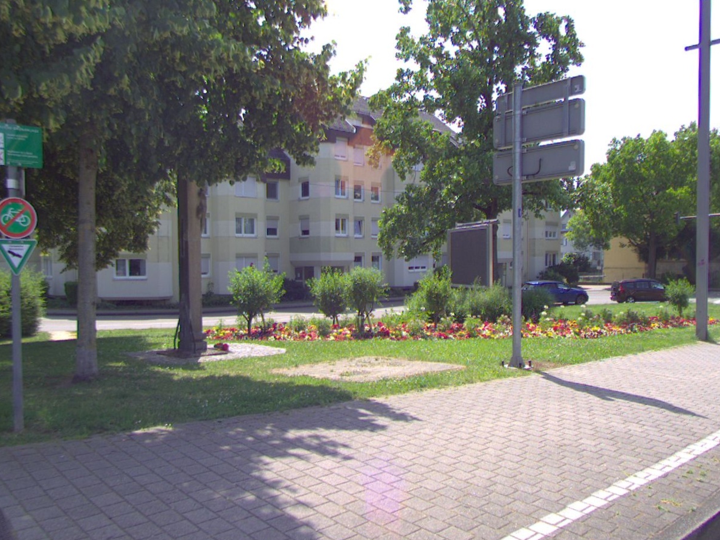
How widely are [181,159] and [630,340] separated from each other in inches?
401

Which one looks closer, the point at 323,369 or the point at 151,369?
the point at 151,369

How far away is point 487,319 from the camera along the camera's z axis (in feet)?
55.9

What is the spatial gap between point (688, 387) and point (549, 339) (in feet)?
17.6

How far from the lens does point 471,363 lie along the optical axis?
28.7 ft

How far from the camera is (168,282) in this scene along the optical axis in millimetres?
39071

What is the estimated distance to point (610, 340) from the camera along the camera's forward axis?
505 inches

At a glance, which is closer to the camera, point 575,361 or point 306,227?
point 575,361

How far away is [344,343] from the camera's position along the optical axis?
11.9 meters

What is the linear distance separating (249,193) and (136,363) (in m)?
33.7

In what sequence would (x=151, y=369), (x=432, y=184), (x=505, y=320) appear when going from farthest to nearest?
(x=432, y=184) > (x=505, y=320) > (x=151, y=369)

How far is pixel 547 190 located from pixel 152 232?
1738cm

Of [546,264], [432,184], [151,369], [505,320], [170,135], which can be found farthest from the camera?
[546,264]

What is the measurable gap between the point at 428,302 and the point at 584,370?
665 centimetres

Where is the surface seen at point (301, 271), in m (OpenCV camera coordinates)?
(-4.91, 0.10, 49.76)

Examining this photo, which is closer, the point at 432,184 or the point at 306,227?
the point at 432,184

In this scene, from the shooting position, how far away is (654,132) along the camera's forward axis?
5452 cm

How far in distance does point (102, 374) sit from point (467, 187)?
60.4 feet

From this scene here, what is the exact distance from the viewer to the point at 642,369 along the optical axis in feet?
29.7

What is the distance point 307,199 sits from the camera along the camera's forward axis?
44155 mm

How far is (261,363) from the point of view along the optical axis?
9.26m

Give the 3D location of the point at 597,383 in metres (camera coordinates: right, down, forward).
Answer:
(2.99, 1.38, 7.73)

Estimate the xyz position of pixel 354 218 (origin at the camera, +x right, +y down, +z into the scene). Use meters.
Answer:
(-0.47, -3.68, 44.97)
